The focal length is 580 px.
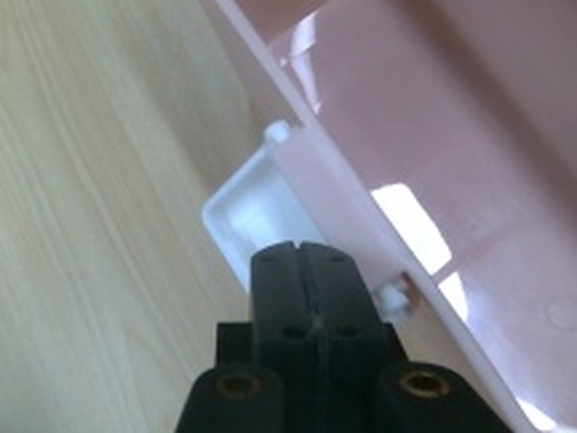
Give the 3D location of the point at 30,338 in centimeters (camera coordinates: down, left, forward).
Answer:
(5.3, 11.2, 24.2)

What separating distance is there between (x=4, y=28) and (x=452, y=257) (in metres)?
0.232

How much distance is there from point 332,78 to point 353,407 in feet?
0.610

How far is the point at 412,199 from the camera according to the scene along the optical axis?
0.232 meters

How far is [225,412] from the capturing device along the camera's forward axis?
0.215 ft

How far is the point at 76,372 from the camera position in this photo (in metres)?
0.236

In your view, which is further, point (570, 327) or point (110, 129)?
point (110, 129)

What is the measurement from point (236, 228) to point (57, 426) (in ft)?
0.541

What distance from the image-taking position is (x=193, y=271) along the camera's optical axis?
23.9 cm

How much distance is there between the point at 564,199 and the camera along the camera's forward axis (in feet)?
0.734

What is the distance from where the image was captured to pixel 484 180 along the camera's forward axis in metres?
0.229

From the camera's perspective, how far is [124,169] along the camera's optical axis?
0.252 m

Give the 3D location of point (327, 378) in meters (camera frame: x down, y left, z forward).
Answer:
(0.023, -0.005, 0.080)

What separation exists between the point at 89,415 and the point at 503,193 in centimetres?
18.8

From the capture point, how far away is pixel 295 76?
9.76 inches

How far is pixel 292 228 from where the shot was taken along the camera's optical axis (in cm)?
11.8

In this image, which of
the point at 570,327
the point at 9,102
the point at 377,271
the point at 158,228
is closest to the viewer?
the point at 377,271

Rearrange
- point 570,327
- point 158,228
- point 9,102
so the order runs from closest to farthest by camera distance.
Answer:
point 570,327, point 158,228, point 9,102

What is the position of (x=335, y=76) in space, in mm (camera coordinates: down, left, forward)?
(-58, -19, 247)

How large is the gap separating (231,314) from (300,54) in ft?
0.368

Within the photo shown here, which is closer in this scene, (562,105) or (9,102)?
(562,105)

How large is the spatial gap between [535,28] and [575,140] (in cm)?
4.8
